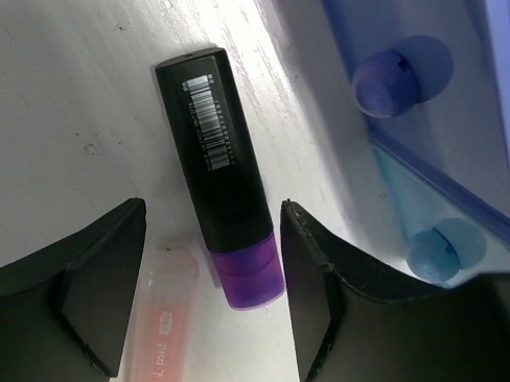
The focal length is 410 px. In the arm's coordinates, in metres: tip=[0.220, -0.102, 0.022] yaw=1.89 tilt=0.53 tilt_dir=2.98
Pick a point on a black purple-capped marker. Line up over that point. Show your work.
Black purple-capped marker: at (217, 174)
Going straight down, the gripper lands at: (210, 208)
Error right in the picture ≈ 0.002 m
Error up in the picture ≈ 0.016 m
Picture right, in the arm's axes = (cos(yaw), sin(yaw)) = (cos(1.89), sin(1.89)) = (-0.314, 0.949)
Picture up, in the arm's axes = (-sin(yaw), cos(yaw)) = (-0.949, -0.314)
Move = error right × picture right + error up × picture up = 0.002 × (-0.314, 0.949) + 0.016 × (-0.949, -0.314) = (-0.016, -0.003) m
Goal = tip + move = (0.220, -0.102) + (-0.016, -0.003) = (0.204, -0.105) m
Distance to move = √((-0.016)² + (-0.003)²) = 0.016 m
Lined up to begin with (within 0.02 m)? 0.016 < 0.02, so yes
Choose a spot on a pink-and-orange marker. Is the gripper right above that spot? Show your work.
Pink-and-orange marker: at (160, 336)
Going straight down, the gripper lands at: (210, 208)
Error right in the picture ≈ -0.022 m
Error up in the picture ≈ -0.062 m
Picture right, in the arm's axes = (cos(yaw), sin(yaw)) = (cos(1.89), sin(1.89)) = (-0.314, 0.949)
Picture up, in the arm's axes = (-sin(yaw), cos(yaw)) = (-0.949, -0.314)
Move = error right × picture right + error up × picture up = -0.022 × (-0.314, 0.949) + (-0.062) × (-0.949, -0.314) = (0.066, -0.001) m
Goal = tip + move = (0.220, -0.102) + (0.066, -0.001) = (0.286, -0.103) m
Distance to move = √(0.066² + (-0.001)²) = 0.066 m
Lined up (within 0.02 m)? 0.066 ≥ 0.02, so no
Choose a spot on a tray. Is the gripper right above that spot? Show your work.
Tray: at (484, 65)
Going straight down, the gripper lands at: (210, 208)
Error right in the picture ≈ 0.043 m
Error up in the picture ≈ 0.061 m
Picture right, in the arm's axes = (cos(yaw), sin(yaw)) = (cos(1.89), sin(1.89)) = (-0.314, 0.949)
Picture up, in the arm's axes = (-sin(yaw), cos(yaw)) = (-0.949, -0.314)
Move = error right × picture right + error up × picture up = 0.043 × (-0.314, 0.949) + 0.061 × (-0.949, -0.314) = (-0.071, 0.022) m
Goal = tip + move = (0.220, -0.102) + (-0.071, 0.022) = (0.149, -0.080) m
Distance to move = √((-0.071)² + 0.022²) = 0.074 m
Lined up (within 0.02 m)? 0.074 ≥ 0.02, so no
